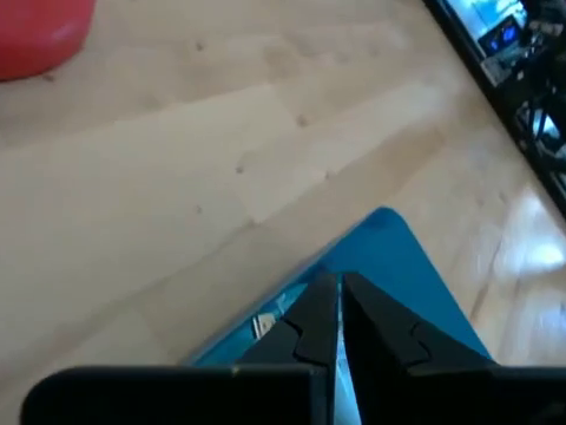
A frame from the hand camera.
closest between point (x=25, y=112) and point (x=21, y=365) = Point (x=21, y=365)
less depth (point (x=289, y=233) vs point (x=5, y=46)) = Point (x=5, y=46)
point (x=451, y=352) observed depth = 0.060 metres
